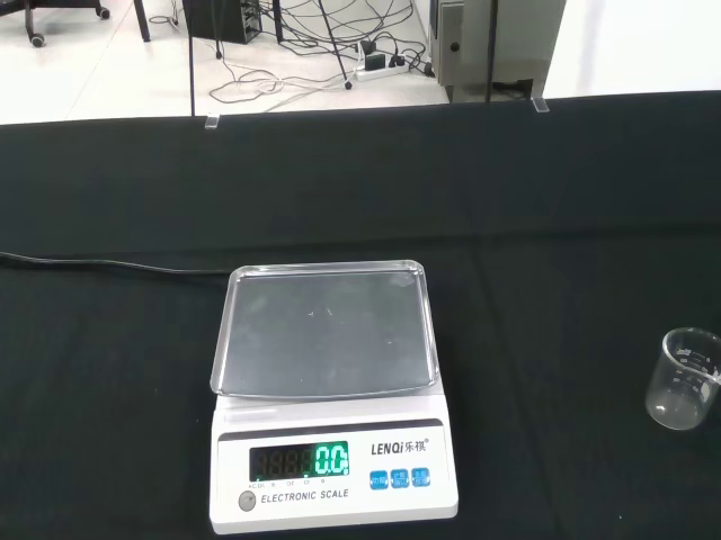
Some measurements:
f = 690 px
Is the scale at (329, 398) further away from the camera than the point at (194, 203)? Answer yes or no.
no
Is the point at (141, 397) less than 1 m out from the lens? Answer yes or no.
yes
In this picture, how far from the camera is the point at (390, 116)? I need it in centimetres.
103.8
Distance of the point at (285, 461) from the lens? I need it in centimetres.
53.6
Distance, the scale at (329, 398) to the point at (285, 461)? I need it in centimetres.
5.9
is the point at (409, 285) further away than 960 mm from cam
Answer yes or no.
no
